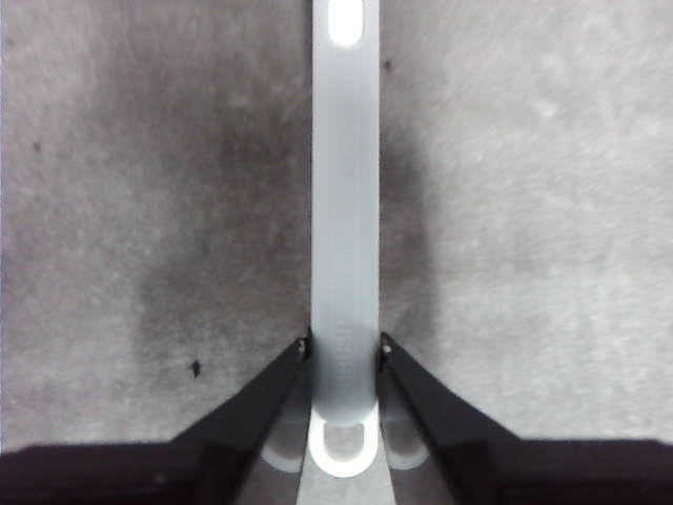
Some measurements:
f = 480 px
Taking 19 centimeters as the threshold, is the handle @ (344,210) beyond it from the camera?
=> No
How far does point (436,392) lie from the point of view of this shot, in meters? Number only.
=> 0.096
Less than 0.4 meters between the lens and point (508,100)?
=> Yes
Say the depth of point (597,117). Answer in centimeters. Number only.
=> 19.3
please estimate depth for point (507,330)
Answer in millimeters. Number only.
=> 170
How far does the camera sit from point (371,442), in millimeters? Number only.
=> 123
